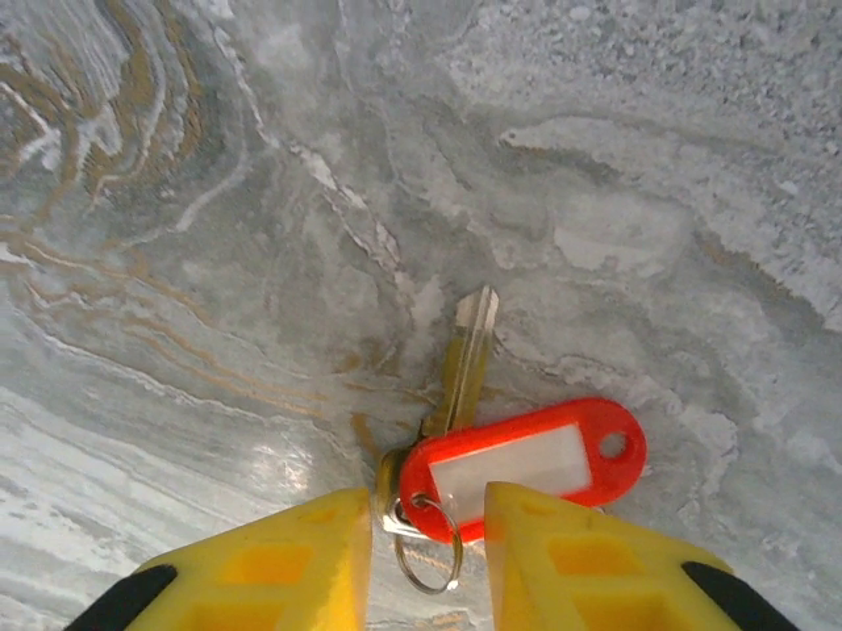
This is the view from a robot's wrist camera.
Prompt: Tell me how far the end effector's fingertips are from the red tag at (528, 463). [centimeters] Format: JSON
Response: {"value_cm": 2}

